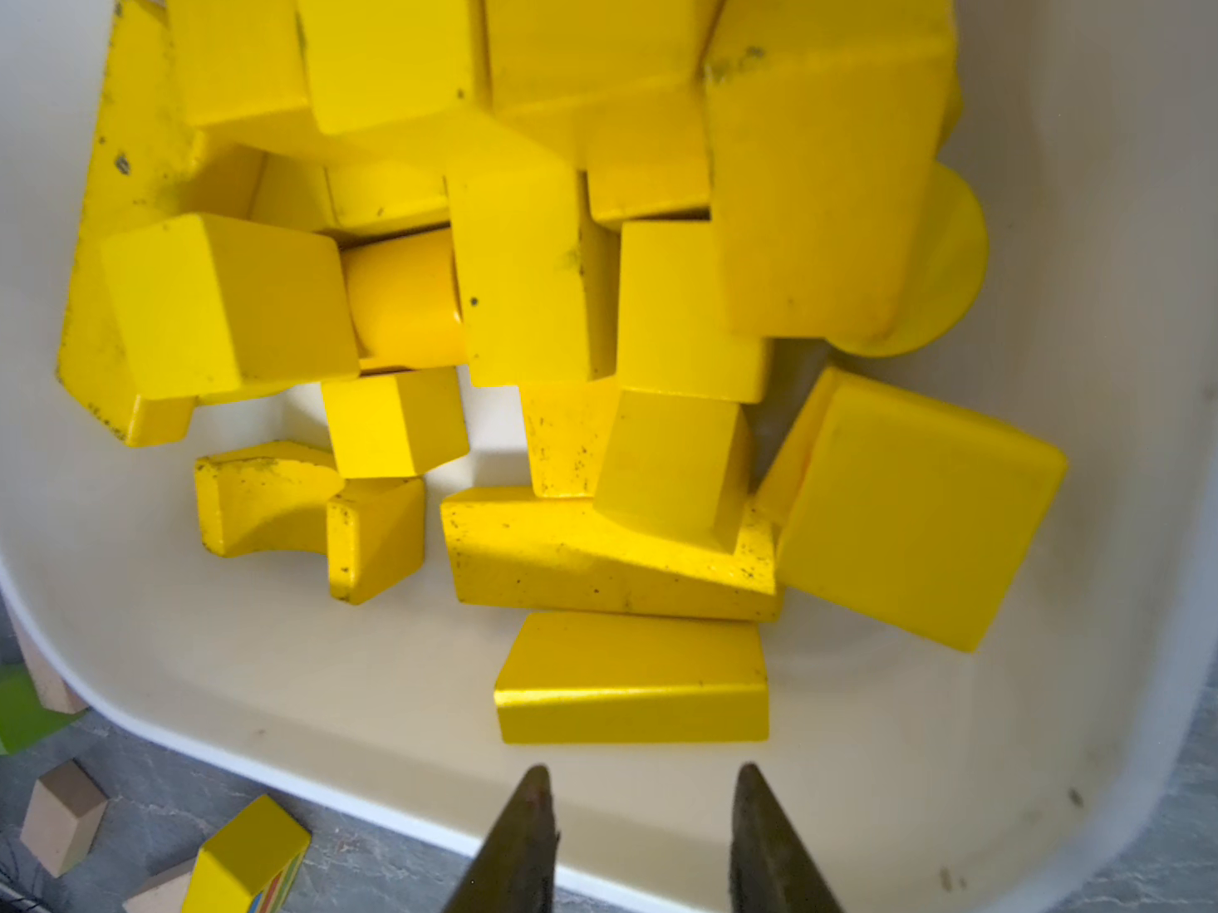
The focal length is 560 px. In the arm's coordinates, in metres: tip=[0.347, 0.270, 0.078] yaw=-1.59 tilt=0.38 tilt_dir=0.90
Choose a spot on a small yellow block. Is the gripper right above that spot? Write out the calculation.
Small yellow block: pixel (601, 679)
Where the gripper would land: (677, 706)
Gap right in the picture ≈ -0.017 m
Gap up in the picture ≈ 0.003 m
Picture right, in the arm's axes = (cos(yaw), sin(yaw)) = (cos(-1.59), sin(-1.59)) = (-0.019, -1.000)
Picture up, in the arm's axes = (-sin(yaw), cos(yaw)) = (1.000, -0.019)
Move = gap right × picture right + gap up × picture up = -0.017 × (-0.019, -1.000) + 0.003 × (1.000, -0.019) = (0.003, 0.017) m
Goal = tip + move = (0.347, 0.270) + (0.003, 0.017) = (0.350, 0.287) m
Distance to move = √(0.003² + 0.017²) = 0.017 m
Lined up (within 0.02 m)? 0.017 < 0.02, so yes
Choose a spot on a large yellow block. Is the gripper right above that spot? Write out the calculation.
Large yellow block: pixel (928, 489)
Where the gripper would land: (677, 706)
Gap right in the picture ≈ 0.039 m
Gap up in the picture ≈ 0.054 m
Picture right, in the arm's axes = (cos(yaw), sin(yaw)) = (cos(-1.59), sin(-1.59)) = (-0.019, -1.000)
Picture up, in the arm's axes = (-sin(yaw), cos(yaw)) = (1.000, -0.019)
Move = gap right × picture right + gap up × picture up = 0.039 × (-0.019, -1.000) + 0.054 × (1.000, -0.019) = (0.053, -0.040) m
Goal = tip + move = (0.347, 0.270) + (0.053, -0.040) = (0.400, 0.230) m
Distance to move = √(0.053² + (-0.040)²) = 0.066 m
Lined up (within 0.02 m)? 0.066 ≥ 0.02, so no
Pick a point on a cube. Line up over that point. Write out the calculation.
Cube: pixel (247, 863)
Where the gripper would land: (677, 706)
Gap right in the picture ≈ -0.176 m
Gap up in the picture ≈ -0.116 m
Picture right, in the arm's axes = (cos(yaw), sin(yaw)) = (cos(-1.59), sin(-1.59)) = (-0.019, -1.000)
Picture up, in the arm's axes = (-sin(yaw), cos(yaw)) = (1.000, -0.019)
Move = gap right × picture right + gap up × picture up = -0.176 × (-0.019, -1.000) + (-0.116) × (1.000, -0.019) = (-0.113, 0.178) m
Goal = tip + move = (0.347, 0.270) + (-0.113, 0.178) = (0.234, 0.448) m
Distance to move = √((-0.113)² + 0.178²) = 0.211 m
Lined up before moving (within 0.02 m)? 0.211 ≥ 0.02, so no
